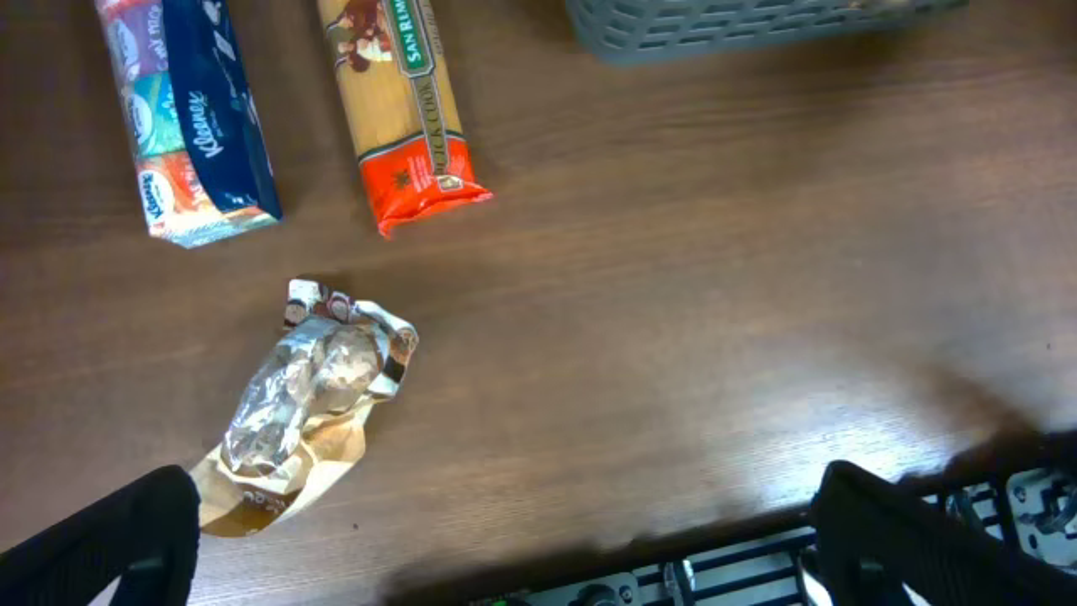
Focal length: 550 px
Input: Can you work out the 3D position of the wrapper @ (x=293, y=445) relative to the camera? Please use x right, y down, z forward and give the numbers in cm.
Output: [-16.3, 9.3, 35.8]
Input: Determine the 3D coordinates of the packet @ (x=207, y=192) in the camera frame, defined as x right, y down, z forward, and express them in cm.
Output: [-21.9, -7.4, 35.7]
